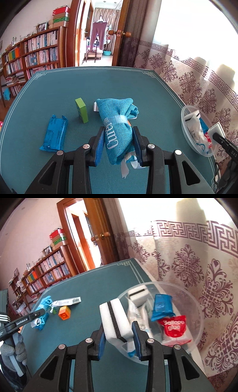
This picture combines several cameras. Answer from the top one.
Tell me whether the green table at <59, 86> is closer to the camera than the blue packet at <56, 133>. No
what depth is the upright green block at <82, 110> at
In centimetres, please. Around 18.1 centimetres
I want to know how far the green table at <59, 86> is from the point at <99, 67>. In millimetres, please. Around 240 millimetres
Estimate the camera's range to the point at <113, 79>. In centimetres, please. Around 38.5 centimetres
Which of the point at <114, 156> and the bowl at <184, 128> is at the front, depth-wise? The point at <114, 156>
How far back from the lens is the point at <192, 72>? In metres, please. Around 0.373 metres
